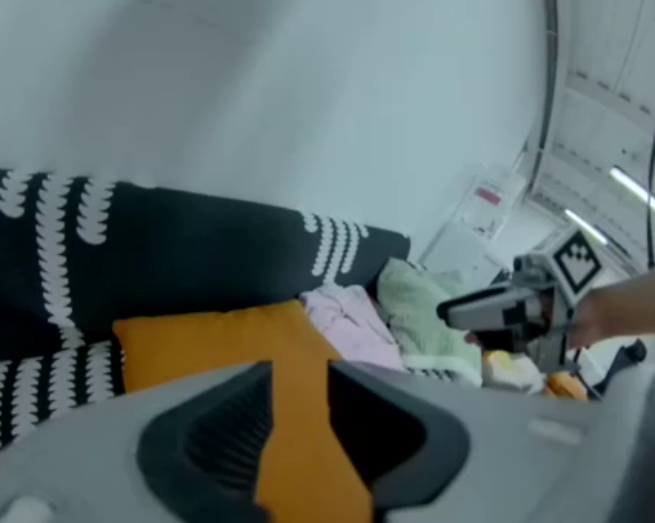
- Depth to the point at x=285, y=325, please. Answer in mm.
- 488 mm from the camera.
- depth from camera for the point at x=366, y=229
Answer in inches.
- 34 in from the camera.
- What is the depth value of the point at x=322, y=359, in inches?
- 18 in.
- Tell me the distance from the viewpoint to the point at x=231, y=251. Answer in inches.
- I'd estimate 19 in.
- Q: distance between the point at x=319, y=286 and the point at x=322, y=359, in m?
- It comes to 0.32 m.
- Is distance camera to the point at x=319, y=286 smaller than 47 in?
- Yes
